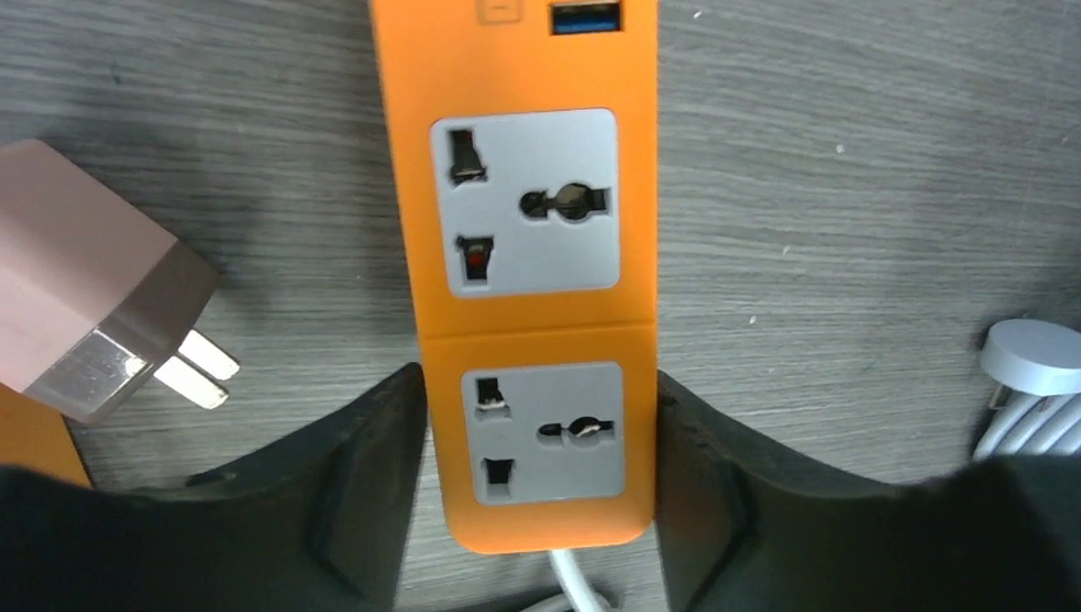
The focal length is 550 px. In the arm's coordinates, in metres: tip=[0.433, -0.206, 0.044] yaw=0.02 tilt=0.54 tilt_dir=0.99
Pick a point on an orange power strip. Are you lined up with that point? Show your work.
Orange power strip: at (519, 77)
Where the gripper would land: (531, 375)
Offset right in the image ~ -0.010 m
Offset up in the image ~ 0.076 m
Image right, in the arm's axes = (cos(yaw), sin(yaw)) = (cos(0.02), sin(0.02)) = (1.000, 0.020)
Image up, in the arm's axes = (-sin(yaw), cos(yaw)) = (-0.020, 1.000)
Move = offset right * image right + offset up * image up = -0.010 * (1.000, 0.020) + 0.076 * (-0.020, 1.000) = (-0.012, 0.076) m
New position = tip + move = (0.433, -0.206) + (-0.012, 0.076) = (0.421, -0.130) m
Distance to move = sqrt((-0.012)**2 + 0.076**2) = 0.077 m
Lined up (within 0.02 m)? 0.077 >= 0.02, so no
